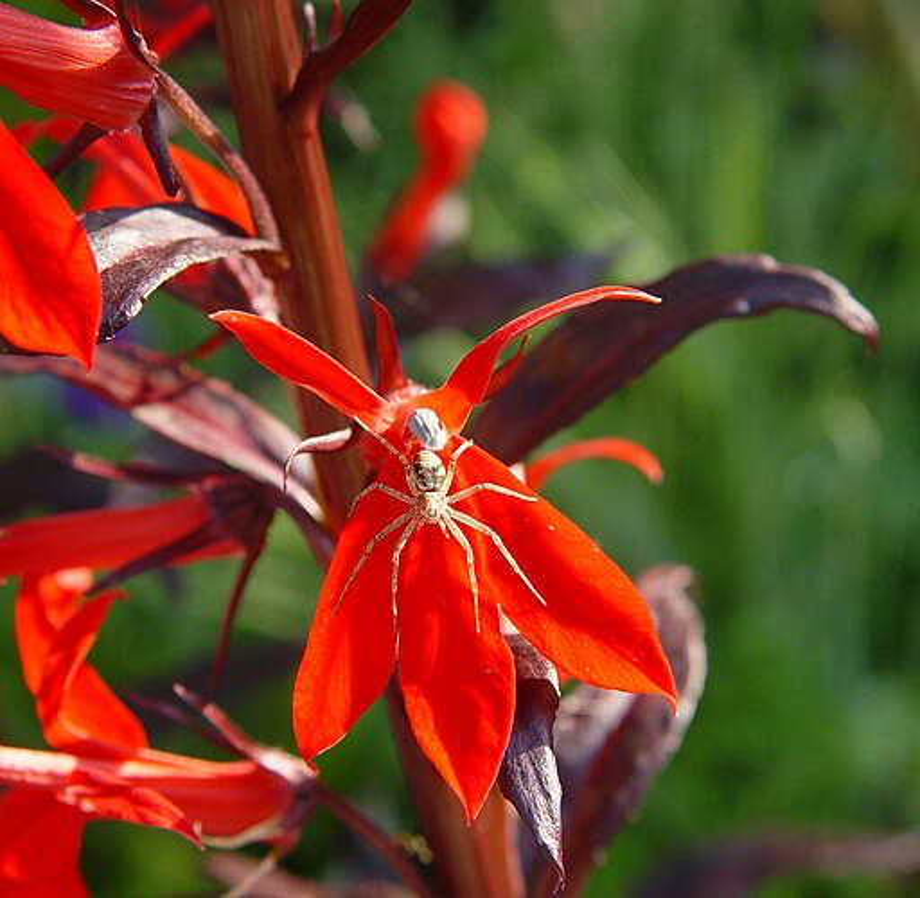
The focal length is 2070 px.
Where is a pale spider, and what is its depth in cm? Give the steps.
Pixel: (433, 505)
Edges: (410, 415), (477, 631)
Size in pixels = sqrt((477 - 410)**2 + (631 - 415)**2) = 226 px
Physical size ~ 1.6 cm
Distance = focal length * physical size / size in pixels = 2070 * 1.6 / 226 = 14.7 cm
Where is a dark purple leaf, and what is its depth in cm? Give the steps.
Pixel: (645, 338)
Edges: (477, 424), (822, 273)
Size in pixels = sqrt((822 - 477)**2 + (424 - 273)**2) = 377 px
Physical size ~ 3.0 cm
Distance = focal length * physical size / size in pixels = 2070 * 3.0 / 377 = 16.5 cm
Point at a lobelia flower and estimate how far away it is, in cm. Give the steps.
Pixel: (451, 564)
Edges: (376, 309), (477, 812)
Size in pixels = sqrt((477 - 376)**2 + (812 - 309)**2) = 513 px
Physical size ~ 3.5 cm
Distance = focal length * physical size / size in pixels = 2070 * 3.5 / 513 = 14.1 cm
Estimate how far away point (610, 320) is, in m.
0.167
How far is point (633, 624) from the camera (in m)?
0.136
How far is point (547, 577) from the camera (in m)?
0.140
